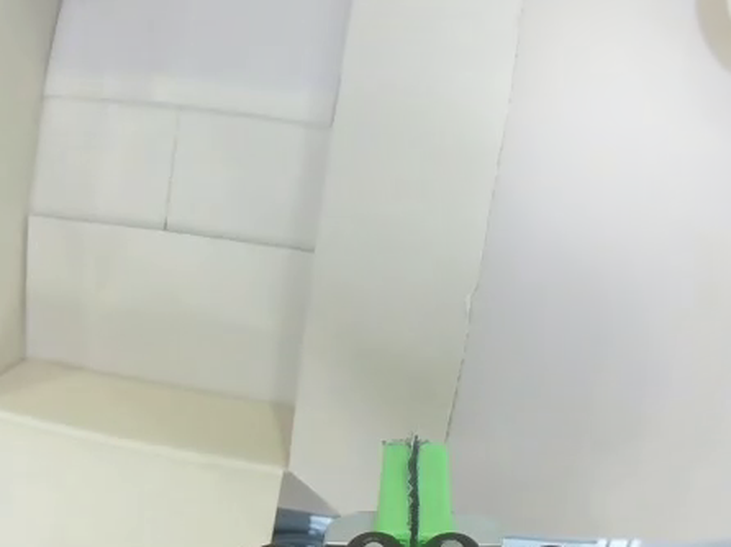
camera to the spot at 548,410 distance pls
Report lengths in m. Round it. 0.45
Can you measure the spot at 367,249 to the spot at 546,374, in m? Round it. 0.21
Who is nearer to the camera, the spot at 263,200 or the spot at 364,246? spot at 364,246
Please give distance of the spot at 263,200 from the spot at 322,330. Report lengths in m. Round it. 0.14
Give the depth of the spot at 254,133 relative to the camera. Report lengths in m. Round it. 0.42
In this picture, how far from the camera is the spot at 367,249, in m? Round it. 0.32
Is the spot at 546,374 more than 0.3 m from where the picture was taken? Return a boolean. true
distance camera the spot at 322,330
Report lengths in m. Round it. 0.33
